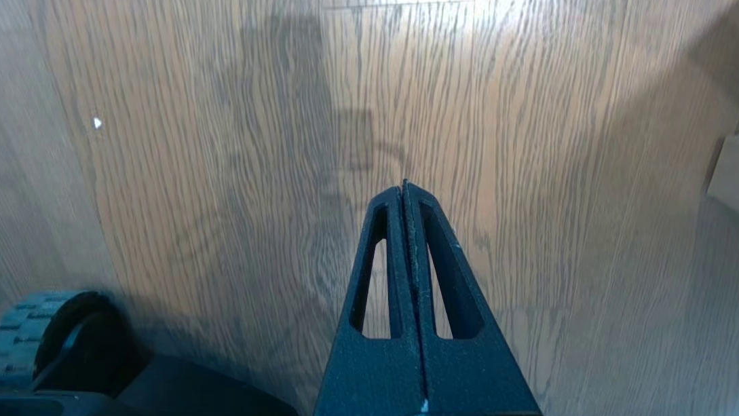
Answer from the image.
Out of pixel (603, 406) and pixel (20, 319), which is closer in?

pixel (20, 319)

Distance of pixel (30, 229) from the lens? Measure in centimetres. Roughly is fine.

45 cm

How much distance separates the camera from pixel (668, 202)? Measure in centimetres. Roughly is fine.

43 cm

Let me know whether pixel (194, 383) is farther from the camera than 25 cm.

yes

In this picture, how far from the camera is pixel (719, 93)? Measure in centimetres. Roughly is fine.

39 cm

